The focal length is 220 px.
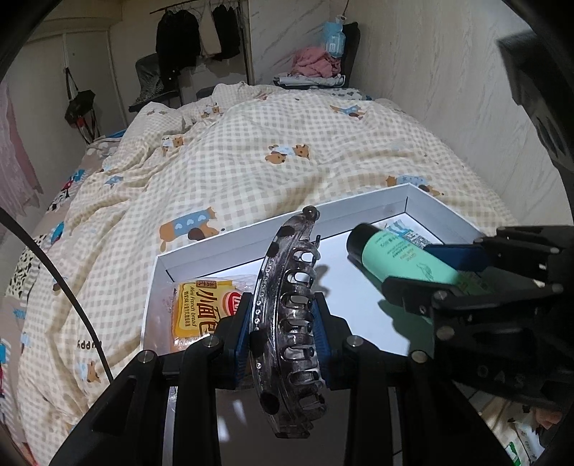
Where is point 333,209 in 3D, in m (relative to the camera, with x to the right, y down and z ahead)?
(0.047, -0.032, 0.192)

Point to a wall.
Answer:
[448, 90]

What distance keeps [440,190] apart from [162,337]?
1.120 feet

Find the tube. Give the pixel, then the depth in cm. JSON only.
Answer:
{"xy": [402, 258], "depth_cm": 13.3}

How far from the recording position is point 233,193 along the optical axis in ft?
0.775

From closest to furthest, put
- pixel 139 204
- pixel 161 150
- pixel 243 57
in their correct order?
pixel 139 204
pixel 161 150
pixel 243 57

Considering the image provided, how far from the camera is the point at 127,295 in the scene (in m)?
0.193

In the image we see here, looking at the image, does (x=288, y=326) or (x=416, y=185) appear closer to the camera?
(x=288, y=326)

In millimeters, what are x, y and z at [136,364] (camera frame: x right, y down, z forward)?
(-52, 43, 58)

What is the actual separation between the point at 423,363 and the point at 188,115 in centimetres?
89.8

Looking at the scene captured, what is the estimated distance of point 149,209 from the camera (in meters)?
0.284

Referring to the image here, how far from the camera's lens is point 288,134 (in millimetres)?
355

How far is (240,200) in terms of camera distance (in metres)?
0.228

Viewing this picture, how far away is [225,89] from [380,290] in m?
0.896

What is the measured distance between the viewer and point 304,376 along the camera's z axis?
83 millimetres

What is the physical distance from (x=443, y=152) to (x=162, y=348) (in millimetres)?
547

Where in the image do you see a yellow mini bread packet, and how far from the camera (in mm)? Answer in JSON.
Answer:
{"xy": [201, 305], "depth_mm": 117}

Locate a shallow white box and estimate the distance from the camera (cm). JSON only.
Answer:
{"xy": [359, 204], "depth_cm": 19.8}

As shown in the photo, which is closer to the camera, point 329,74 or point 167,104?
point 329,74

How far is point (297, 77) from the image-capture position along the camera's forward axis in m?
1.052

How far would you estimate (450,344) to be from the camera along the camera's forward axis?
0.176 feet
